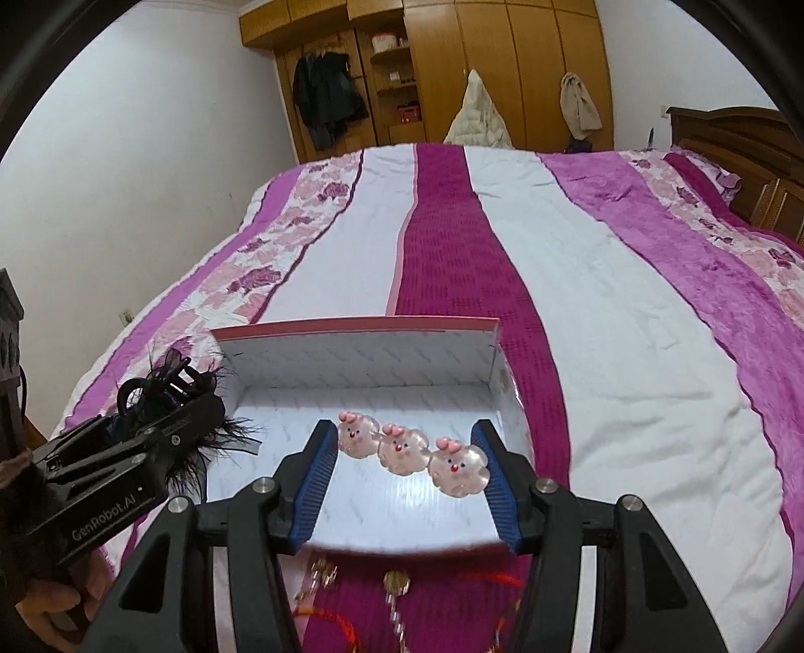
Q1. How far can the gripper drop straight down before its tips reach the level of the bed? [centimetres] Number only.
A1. 10.4

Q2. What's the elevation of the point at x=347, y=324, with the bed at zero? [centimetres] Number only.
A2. 7.4

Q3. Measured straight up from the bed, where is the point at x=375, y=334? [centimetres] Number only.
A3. 6.3

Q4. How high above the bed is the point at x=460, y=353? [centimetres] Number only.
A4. 3.9

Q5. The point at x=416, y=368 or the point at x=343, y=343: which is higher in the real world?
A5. point at x=343, y=343

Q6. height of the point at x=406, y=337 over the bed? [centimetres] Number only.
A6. 5.8

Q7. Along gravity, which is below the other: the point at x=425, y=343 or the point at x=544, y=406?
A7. point at x=544, y=406

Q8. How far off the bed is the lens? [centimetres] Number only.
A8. 21.6

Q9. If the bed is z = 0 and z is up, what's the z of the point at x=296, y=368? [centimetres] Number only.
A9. 2.2

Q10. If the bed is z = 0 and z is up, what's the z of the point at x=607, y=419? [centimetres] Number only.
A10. 0.0

